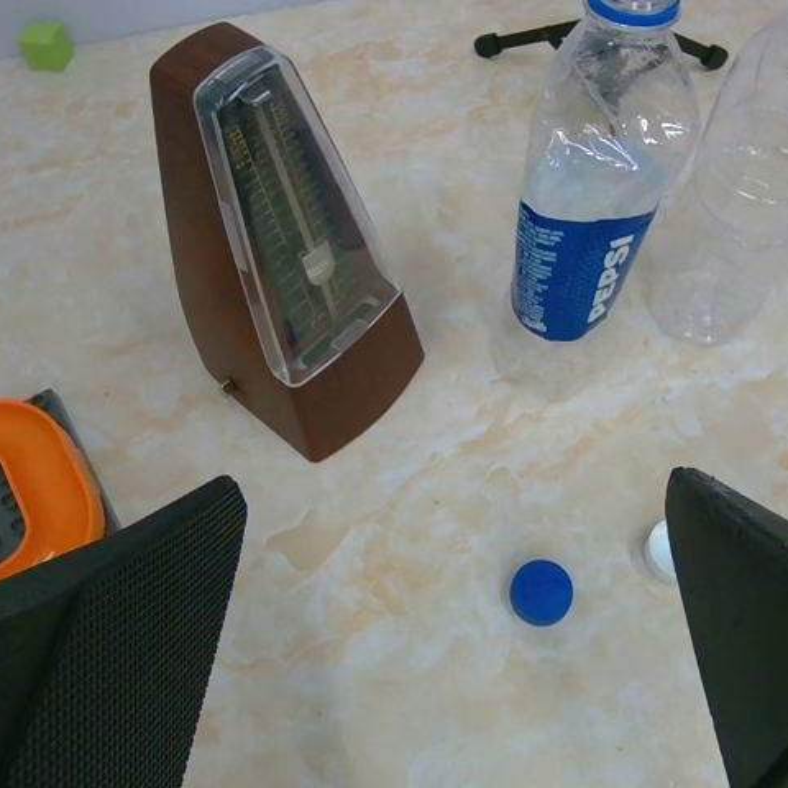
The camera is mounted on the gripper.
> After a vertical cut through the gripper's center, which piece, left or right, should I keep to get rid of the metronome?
right
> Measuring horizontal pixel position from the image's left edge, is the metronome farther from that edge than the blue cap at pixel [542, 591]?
no
